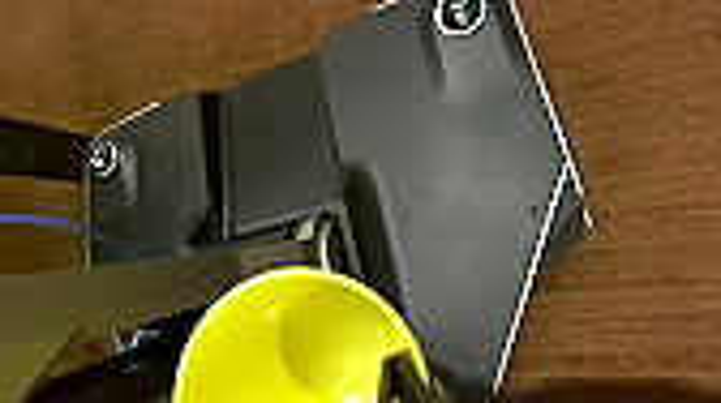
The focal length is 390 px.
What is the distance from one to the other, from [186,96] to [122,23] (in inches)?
17.43

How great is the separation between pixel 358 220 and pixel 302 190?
109mm

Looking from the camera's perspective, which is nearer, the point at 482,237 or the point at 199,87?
the point at 482,237

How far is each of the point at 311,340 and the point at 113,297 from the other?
10.1 cm

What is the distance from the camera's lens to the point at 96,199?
597mm

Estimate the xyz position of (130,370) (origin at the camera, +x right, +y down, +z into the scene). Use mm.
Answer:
(-137, 102, 232)

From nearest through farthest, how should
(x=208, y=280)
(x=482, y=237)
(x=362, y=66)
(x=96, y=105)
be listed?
(x=208, y=280), (x=482, y=237), (x=362, y=66), (x=96, y=105)

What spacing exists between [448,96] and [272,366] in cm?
35.9

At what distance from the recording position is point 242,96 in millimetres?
587

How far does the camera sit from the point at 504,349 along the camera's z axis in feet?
1.197

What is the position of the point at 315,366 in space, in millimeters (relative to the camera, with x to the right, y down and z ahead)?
(-18, 69, 162)

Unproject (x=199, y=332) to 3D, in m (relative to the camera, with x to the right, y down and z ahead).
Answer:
(-0.054, 0.044, 0.130)

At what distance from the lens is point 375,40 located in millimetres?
475

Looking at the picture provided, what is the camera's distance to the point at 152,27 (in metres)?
0.809

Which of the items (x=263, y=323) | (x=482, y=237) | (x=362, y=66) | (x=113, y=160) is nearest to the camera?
(x=263, y=323)

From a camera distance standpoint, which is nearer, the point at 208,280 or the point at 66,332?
the point at 66,332

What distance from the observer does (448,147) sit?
0.423 m

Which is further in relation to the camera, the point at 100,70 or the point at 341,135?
the point at 100,70

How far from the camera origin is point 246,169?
54.9 cm

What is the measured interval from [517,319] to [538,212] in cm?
10.5

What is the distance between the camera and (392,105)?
0.454 meters

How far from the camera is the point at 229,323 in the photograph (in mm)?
139

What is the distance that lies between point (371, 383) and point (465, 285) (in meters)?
0.252
